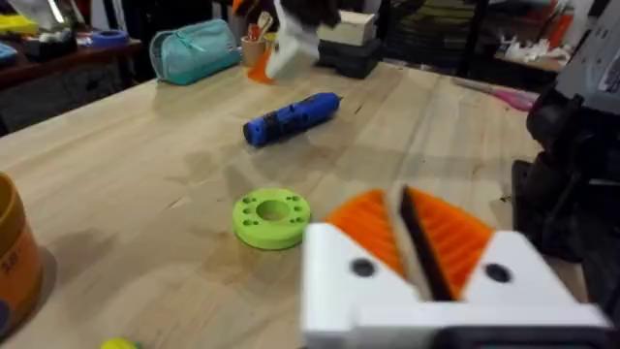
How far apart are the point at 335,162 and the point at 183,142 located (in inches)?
9.34

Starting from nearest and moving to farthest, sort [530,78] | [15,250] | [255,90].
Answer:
[15,250]
[255,90]
[530,78]

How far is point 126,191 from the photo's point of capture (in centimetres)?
44.1

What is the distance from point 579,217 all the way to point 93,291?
52.7cm

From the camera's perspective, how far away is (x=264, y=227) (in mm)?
374

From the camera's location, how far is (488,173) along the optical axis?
0.54 meters

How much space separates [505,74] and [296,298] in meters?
1.89

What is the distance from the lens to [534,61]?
172.3 centimetres

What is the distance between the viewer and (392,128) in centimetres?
63.6

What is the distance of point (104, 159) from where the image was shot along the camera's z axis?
1.617 feet

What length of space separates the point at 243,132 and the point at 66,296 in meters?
0.32

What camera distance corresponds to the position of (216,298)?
1.065 ft

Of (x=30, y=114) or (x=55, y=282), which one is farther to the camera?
(x=30, y=114)

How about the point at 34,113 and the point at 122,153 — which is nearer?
the point at 122,153

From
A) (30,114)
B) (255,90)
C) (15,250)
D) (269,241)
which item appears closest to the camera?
(15,250)

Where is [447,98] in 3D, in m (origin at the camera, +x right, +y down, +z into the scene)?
(0.308, -0.175, 0.777)

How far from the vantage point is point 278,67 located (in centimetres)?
37.8

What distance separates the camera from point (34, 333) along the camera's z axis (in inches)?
11.28

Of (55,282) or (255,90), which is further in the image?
(255,90)

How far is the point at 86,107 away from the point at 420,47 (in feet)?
5.26

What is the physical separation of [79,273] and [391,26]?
5.947ft

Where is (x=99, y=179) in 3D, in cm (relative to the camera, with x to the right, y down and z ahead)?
(-26.8, 0.2, 45.5)

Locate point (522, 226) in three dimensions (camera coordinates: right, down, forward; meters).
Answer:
(0.255, 0.057, 0.417)
